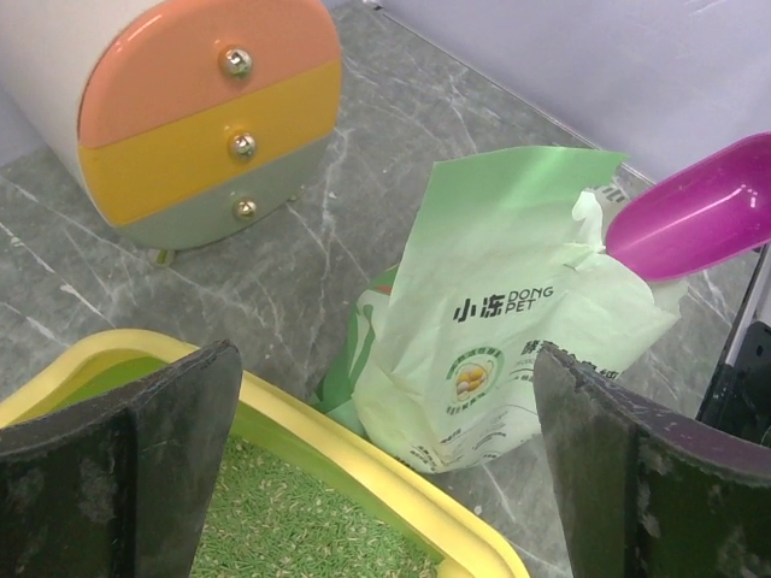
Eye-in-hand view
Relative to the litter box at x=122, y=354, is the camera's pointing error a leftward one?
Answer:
no
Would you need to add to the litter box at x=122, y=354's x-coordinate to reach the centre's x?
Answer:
yes
